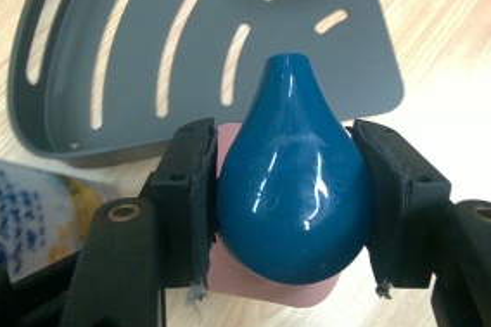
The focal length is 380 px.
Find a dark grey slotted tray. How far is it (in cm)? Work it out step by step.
Pixel: (350, 52)
Edge pixels: (14, 47), (391, 47)
Size in the image = 391 - 14 = 377 px
True size ≈ 22.1 cm
Distance = focal length × true size / size in the image = 380 × 22.1 / 377 = 22.3 cm
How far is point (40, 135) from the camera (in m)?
0.212
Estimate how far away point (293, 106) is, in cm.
9.2
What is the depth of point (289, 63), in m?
0.097
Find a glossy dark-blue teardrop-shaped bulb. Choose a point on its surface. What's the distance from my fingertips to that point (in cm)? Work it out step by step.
Where the fingertips would meet: pixel (281, 163), depth ≈ 11.4 cm
Glossy dark-blue teardrop-shaped bulb: pixel (296, 196), depth ≈ 8.6 cm
Forward = object depth - fingertip depth = 8.6 - 11.4 = -2.8 cm
Right of the fingertips ≈ 0.1 cm
Down from the fingertips ≈ 0.6 cm
Straight-line distance = √(forward² + right² + down²) = √((-2.8)² + 0.1² + 0.6²) = 2.9 cm
